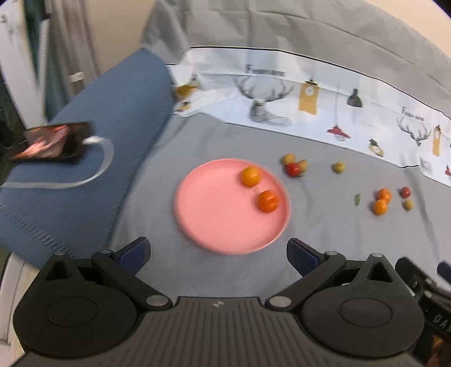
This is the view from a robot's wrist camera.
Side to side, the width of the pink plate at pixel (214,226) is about 21 cm.
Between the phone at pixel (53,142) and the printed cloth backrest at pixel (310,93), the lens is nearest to the phone.
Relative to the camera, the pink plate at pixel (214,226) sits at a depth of 35 cm.
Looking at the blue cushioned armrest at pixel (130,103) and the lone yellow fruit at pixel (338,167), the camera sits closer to the blue cushioned armrest.
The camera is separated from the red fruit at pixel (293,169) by 43 cm.
